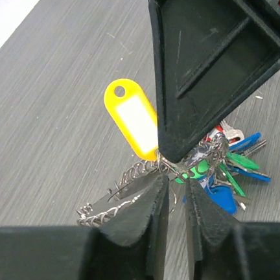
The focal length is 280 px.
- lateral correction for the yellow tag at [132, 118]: Left
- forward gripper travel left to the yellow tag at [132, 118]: 2.9 centimetres
